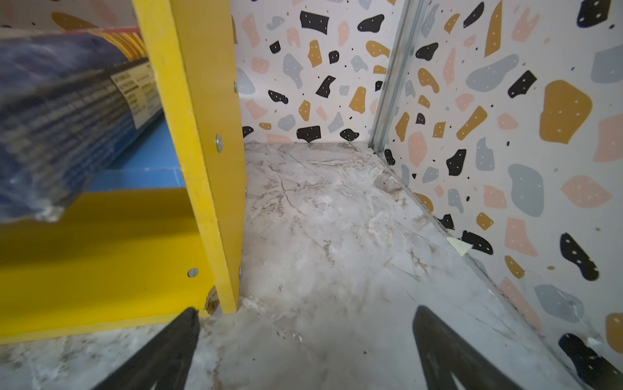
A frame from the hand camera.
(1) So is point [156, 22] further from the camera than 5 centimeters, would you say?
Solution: yes
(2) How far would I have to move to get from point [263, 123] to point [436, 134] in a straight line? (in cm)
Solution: 33.5 centimeters
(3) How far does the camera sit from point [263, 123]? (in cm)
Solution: 46.7 centimeters
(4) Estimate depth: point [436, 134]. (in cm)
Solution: 38.3 centimeters
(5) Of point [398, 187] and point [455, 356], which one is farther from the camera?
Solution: point [398, 187]
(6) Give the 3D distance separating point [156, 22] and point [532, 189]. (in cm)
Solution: 37.0 centimeters
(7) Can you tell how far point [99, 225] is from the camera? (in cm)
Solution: 24.2 centimeters
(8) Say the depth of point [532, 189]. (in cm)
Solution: 25.7 centimeters
